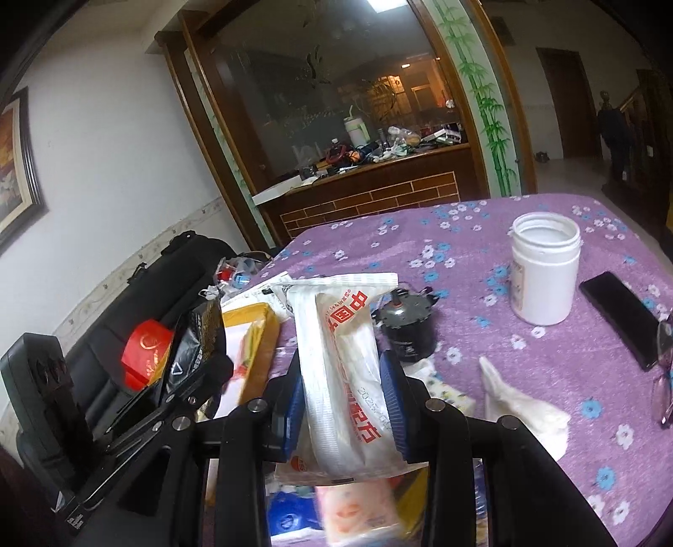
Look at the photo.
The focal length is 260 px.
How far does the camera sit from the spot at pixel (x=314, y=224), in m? Somewhere near 1.373 meters.
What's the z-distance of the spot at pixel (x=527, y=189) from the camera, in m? It's about 0.961 meters away.
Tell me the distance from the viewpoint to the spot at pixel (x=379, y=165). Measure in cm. Roughly 104.8 centimeters from the viewpoint.
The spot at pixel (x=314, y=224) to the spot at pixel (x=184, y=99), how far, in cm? Roughly 128.8 centimeters.
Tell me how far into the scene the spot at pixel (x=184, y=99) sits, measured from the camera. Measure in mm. That's 1110 millimeters.
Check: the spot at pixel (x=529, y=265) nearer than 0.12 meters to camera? No
